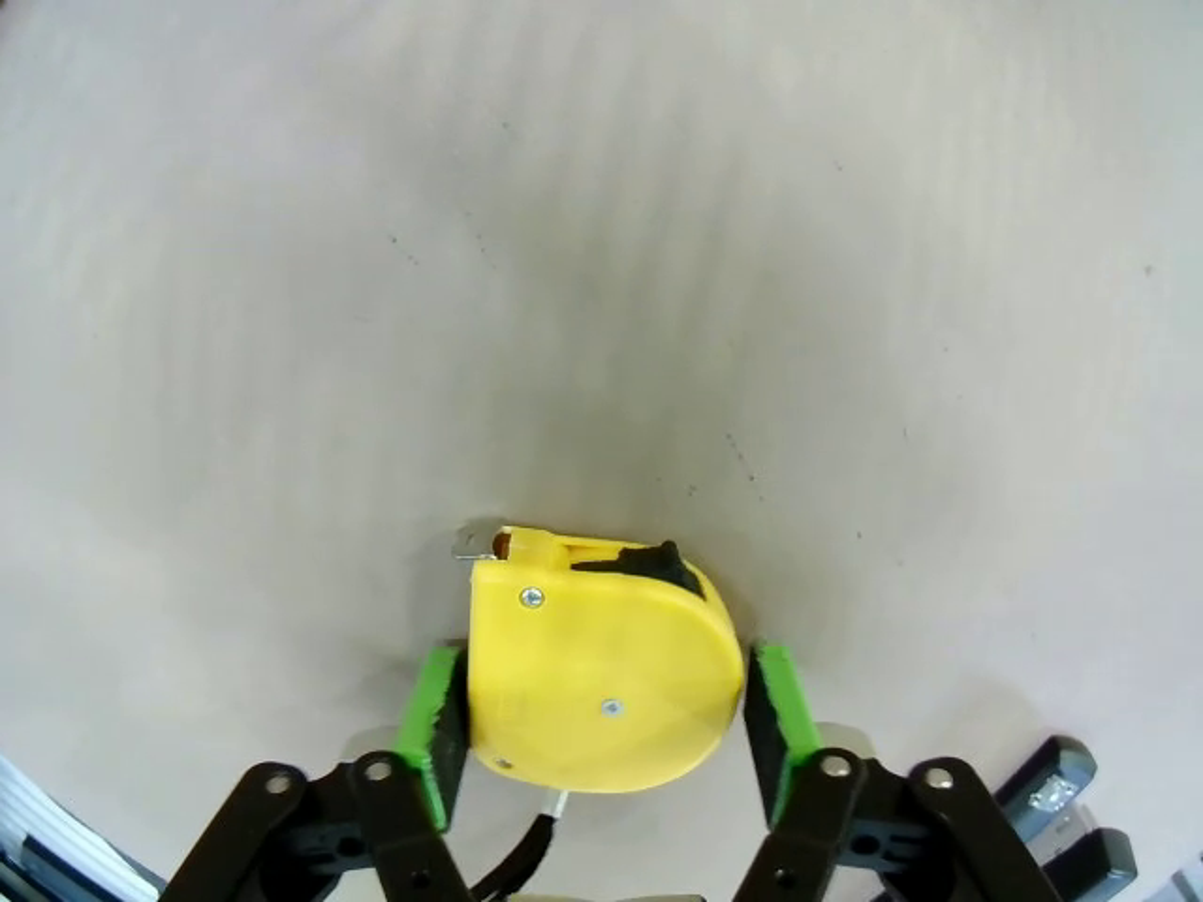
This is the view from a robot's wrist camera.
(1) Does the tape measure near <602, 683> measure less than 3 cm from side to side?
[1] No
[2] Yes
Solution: [1]
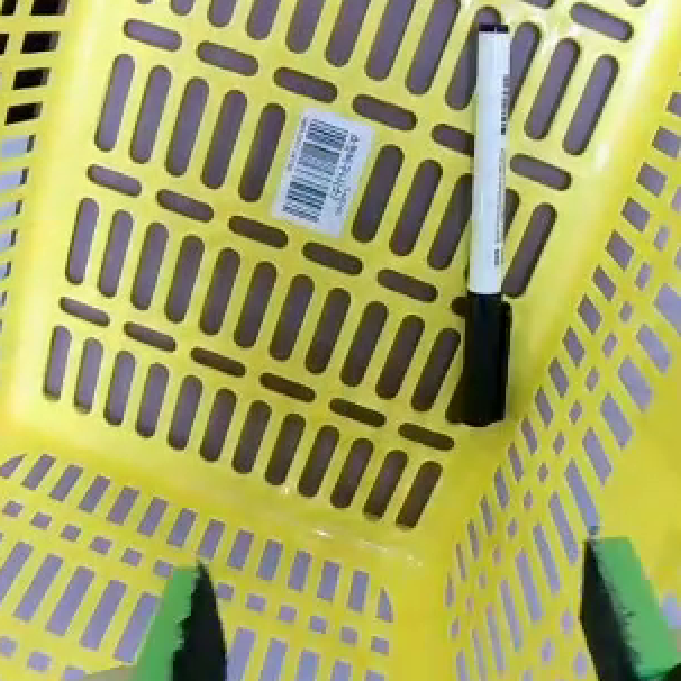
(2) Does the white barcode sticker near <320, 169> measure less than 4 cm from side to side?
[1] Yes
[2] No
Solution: [1]
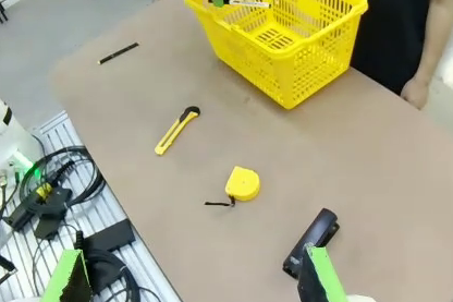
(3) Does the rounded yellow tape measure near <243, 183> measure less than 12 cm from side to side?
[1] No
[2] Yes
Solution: [2]
